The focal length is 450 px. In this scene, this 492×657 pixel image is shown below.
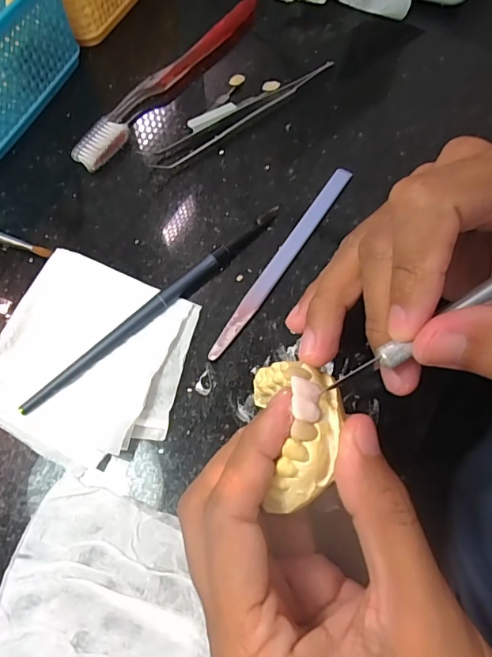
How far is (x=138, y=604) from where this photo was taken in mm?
188

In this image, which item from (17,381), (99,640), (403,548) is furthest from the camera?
(17,381)

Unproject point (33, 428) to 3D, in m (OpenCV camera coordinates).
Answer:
(-0.099, 0.045, 0.205)

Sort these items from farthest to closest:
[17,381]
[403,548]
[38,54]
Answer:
[38,54], [17,381], [403,548]

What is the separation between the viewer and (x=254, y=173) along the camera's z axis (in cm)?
26.8

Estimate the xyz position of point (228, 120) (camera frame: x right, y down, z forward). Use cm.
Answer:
(-1.3, -13.3, 27.6)

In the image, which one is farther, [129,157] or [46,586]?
[129,157]

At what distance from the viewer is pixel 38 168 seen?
26.8cm

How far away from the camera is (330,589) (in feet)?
0.566

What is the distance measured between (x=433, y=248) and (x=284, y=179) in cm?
15.2

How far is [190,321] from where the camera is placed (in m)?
0.227

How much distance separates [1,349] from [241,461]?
5.45 inches

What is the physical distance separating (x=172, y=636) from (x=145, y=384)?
0.325ft

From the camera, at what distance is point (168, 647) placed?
183 mm

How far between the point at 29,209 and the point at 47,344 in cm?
9.3

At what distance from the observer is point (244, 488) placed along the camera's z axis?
0.464 feet

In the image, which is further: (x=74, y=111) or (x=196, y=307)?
(x=74, y=111)

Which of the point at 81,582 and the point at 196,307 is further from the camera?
the point at 196,307

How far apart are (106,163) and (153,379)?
0.475 feet

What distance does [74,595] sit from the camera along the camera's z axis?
0.617 feet

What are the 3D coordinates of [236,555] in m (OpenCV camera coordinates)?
(-0.004, 0.065, 0.136)

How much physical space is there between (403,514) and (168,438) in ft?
0.355

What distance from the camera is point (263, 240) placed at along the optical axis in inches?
9.91
